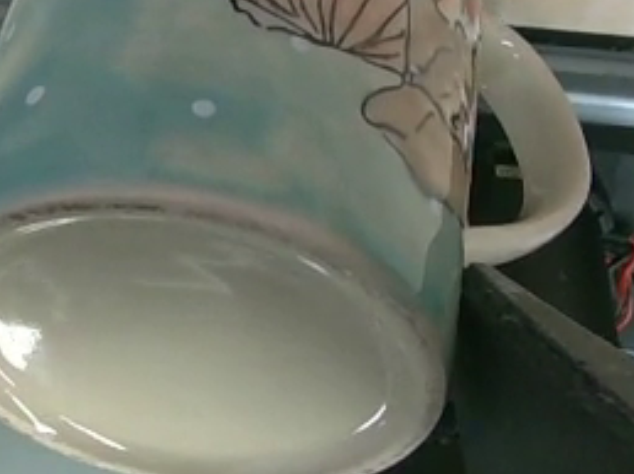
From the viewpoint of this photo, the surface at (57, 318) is 4.7 inches away.
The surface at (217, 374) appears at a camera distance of 5.1 inches.
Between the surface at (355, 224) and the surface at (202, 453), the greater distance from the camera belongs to the surface at (202, 453).
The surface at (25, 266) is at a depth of 4.4 inches.
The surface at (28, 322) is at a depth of 4.8 inches.
